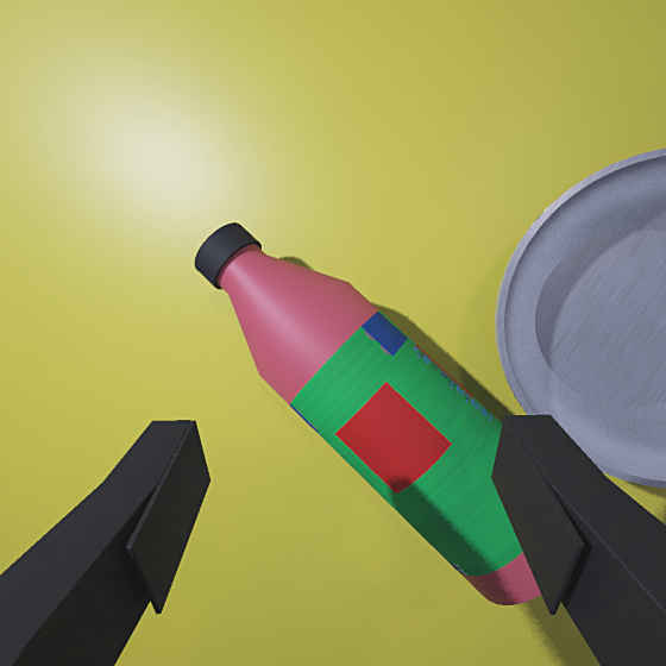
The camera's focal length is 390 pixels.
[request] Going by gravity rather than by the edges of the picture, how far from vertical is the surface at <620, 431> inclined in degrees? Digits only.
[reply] 49
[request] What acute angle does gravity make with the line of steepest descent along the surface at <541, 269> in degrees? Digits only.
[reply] 55
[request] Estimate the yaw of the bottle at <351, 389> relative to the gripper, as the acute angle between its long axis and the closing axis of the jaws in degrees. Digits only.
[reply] 44
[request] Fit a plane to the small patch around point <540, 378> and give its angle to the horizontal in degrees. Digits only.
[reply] 37
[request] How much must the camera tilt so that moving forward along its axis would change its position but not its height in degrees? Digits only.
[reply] 78
